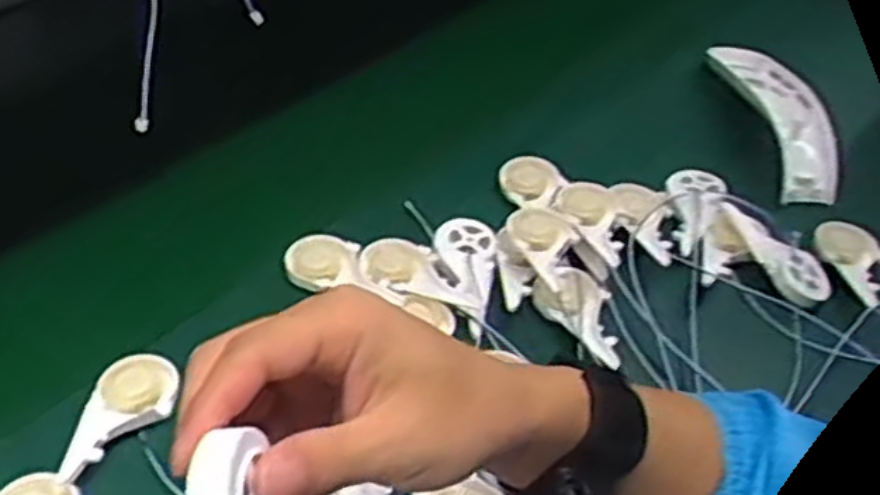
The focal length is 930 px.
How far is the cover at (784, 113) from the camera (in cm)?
76.7
